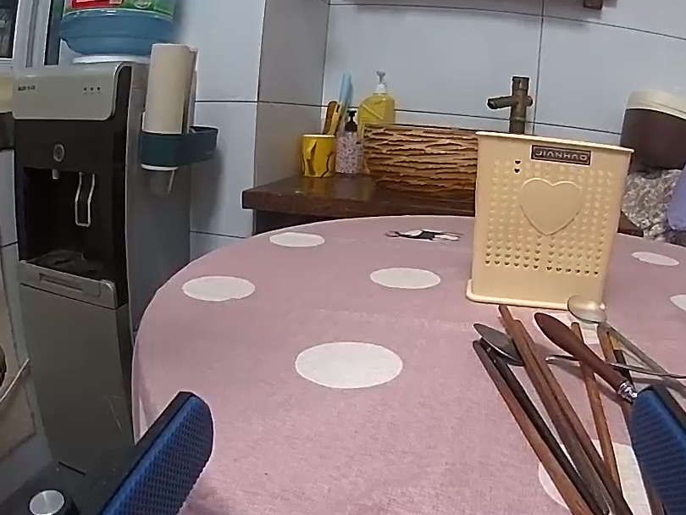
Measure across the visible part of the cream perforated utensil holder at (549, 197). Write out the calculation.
True size ≈ 12.9 cm
Opposite edges: (475, 216), (616, 230)
Size in pixels = √((616 − 475)² + (230 − 216)²) = 142 px
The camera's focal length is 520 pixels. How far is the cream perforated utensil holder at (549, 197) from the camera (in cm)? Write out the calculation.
Distance from the camera = focal length × true size ÷ size in pixels = 520 × 12.9 ÷ 142 = 47.2 cm
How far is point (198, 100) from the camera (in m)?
1.042
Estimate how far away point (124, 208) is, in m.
0.853
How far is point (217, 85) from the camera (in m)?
1.029
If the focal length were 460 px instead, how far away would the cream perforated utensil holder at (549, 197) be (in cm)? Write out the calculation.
Distance from the camera = focal length × true size ÷ size in pixels = 460 × 12.9 ÷ 142 = 41.8 cm
